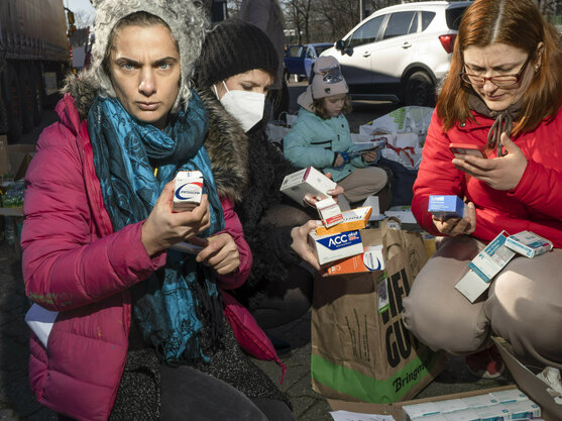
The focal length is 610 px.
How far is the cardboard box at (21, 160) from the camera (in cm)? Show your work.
Opposite edges: (18, 144), (18, 179)
True span ≈ 31.6 cm
Span in pixels = 179 - 144 = 35 px
Depth = focal length × true span / span in pixels = 610 × 31.6 / 35 = 550.7 cm
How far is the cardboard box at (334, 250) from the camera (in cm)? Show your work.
Opposite edges: (315, 248), (361, 235)
True span ≈ 16.7 cm
Span in pixels = √((361 - 315)² + (248 - 235)²) = 48 px
Depth = focal length × true span / span in pixels = 610 × 16.7 / 48 = 212.2 cm
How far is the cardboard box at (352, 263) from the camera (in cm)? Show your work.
Opposite edges: (324, 268), (385, 261)
True span ≈ 21.8 cm
Span in pixels = √((385 - 324)² + (268 - 261)²) = 61 px
Depth = focal length × true span / span in pixels = 610 × 21.8 / 61 = 218.0 cm
